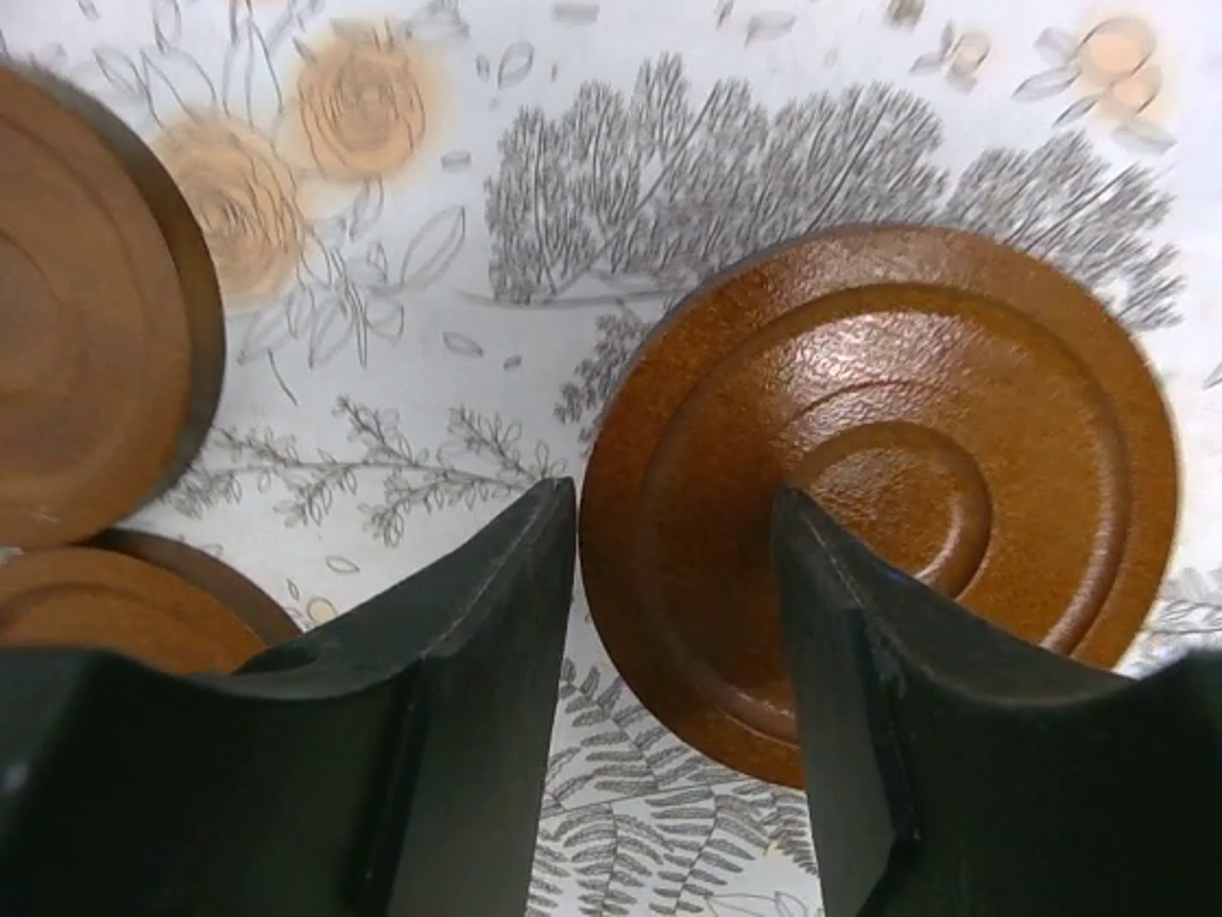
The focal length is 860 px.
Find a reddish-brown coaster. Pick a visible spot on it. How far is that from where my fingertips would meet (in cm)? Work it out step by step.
Where the fingertips would meet: pixel (673, 504), depth ≈ 14.9 cm
Reddish-brown coaster: pixel (924, 376), depth ≈ 15.1 cm
Forward = object depth − fingertip depth = 15.1 − 14.9 = 0.2 cm
Right of the fingertips ≈ 4.4 cm
Down from the fingertips ≈ -2.2 cm
Total distance = √(forward² + right² + down²) = √(0.2² + 4.4² + (-2.2)²) = 4.9 cm
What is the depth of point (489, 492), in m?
0.19
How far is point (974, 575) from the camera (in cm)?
16.0
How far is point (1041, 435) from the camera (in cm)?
15.2
